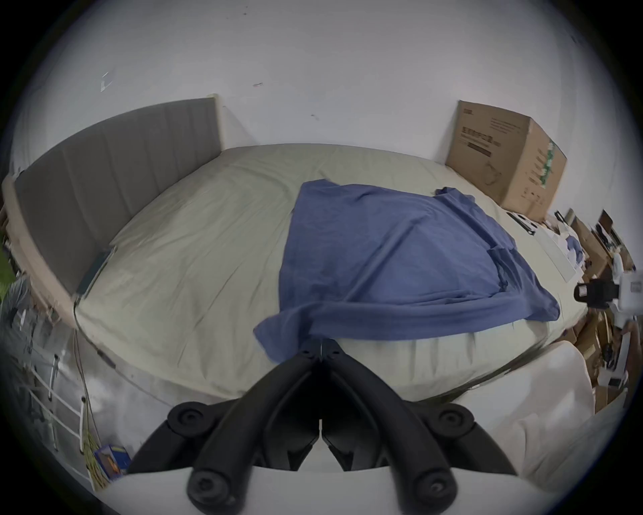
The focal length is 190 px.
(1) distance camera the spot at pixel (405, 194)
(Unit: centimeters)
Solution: 49.2 centimeters
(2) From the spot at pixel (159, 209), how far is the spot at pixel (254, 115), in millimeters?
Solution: 852 millimeters
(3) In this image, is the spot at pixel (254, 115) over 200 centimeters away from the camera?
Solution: No
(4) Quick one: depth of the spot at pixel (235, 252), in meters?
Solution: 0.307 meters
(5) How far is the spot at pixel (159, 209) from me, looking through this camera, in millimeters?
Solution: 430 millimeters
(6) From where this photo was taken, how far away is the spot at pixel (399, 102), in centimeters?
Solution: 83.2 centimeters
